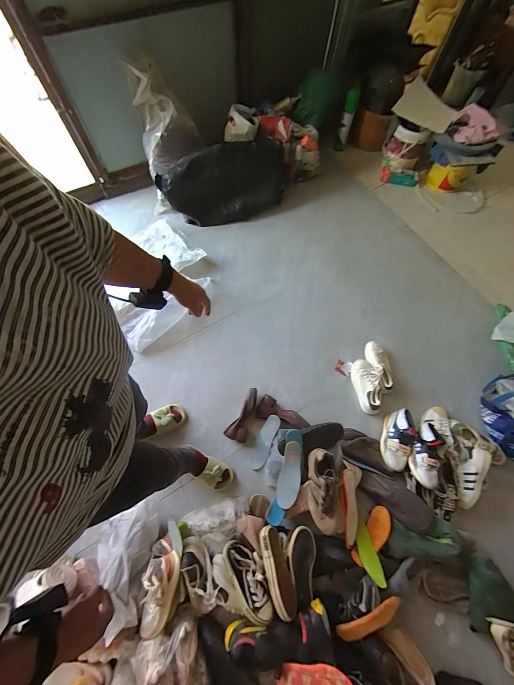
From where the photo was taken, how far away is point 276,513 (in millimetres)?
1003

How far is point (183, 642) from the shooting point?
2.777 ft

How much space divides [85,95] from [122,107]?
7.46 inches

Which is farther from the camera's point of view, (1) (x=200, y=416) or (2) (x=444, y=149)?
(2) (x=444, y=149)

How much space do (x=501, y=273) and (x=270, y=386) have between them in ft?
4.842

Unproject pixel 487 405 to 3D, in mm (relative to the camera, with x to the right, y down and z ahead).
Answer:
(982, 268, 1150)

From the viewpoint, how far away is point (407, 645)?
880 millimetres

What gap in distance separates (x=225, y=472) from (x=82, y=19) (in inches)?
71.75

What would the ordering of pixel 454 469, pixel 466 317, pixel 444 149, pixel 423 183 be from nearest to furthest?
pixel 454 469 < pixel 466 317 < pixel 444 149 < pixel 423 183

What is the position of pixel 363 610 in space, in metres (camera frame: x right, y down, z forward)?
(0.336, 0.846, 0.850)

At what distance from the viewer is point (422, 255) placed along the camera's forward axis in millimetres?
1487

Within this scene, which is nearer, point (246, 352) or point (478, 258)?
point (246, 352)

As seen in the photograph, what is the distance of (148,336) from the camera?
125.3 cm

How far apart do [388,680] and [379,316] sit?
1.291 m

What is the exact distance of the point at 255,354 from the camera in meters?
1.327

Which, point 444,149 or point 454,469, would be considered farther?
point 444,149

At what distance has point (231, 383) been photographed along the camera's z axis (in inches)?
50.26

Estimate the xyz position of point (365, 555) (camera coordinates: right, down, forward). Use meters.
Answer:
(0.378, 0.743, 0.940)

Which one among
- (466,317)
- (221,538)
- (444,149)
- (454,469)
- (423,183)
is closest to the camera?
(221,538)

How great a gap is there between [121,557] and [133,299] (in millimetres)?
901

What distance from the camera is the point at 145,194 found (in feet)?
5.071

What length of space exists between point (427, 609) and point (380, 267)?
1438 millimetres

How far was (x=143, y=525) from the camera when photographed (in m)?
0.924
